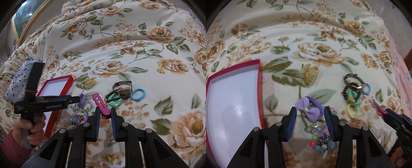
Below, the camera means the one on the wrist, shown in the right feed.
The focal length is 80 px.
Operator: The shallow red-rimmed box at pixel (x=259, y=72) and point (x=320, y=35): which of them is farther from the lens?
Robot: Point (x=320, y=35).
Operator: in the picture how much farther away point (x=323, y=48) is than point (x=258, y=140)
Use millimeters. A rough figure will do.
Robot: Around 186 mm.
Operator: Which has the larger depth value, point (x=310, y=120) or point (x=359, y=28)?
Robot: Point (x=359, y=28).
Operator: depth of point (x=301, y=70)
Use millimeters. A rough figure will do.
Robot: Around 186 mm.
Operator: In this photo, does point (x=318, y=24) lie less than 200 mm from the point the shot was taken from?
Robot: No.
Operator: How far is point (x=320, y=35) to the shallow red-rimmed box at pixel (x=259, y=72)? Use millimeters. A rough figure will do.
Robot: Around 290 mm.
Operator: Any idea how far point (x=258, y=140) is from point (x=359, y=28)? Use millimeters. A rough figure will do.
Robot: Around 660 mm.
